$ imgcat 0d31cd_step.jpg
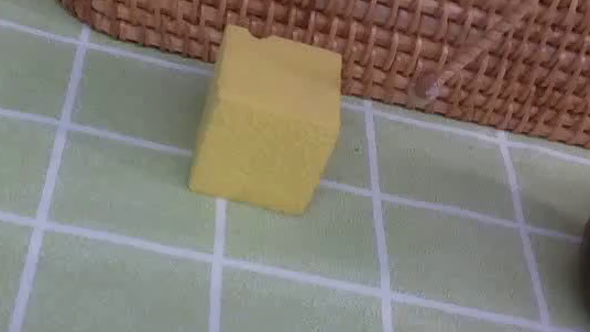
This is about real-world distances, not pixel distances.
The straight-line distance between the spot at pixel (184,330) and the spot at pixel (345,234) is 6.6 cm.
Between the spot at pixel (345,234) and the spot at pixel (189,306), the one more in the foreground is the spot at pixel (189,306).
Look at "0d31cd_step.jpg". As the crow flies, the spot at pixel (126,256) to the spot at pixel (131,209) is 1.7 cm.
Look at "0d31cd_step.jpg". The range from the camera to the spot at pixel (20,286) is 23.7 cm.
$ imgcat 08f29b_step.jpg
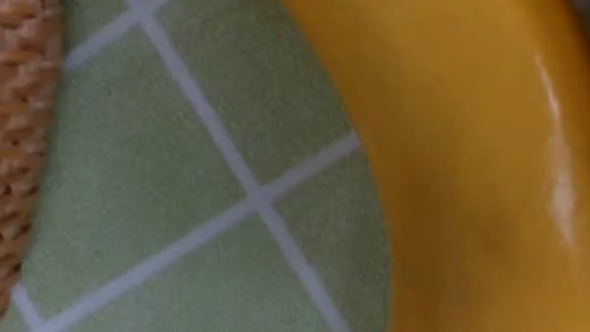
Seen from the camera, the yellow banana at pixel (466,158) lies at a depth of 13.4 cm.
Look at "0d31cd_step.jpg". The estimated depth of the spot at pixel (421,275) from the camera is 28.9 cm.
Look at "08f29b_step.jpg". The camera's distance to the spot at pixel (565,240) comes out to 13.3 cm.
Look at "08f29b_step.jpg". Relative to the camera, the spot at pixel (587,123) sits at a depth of 13.2 cm.
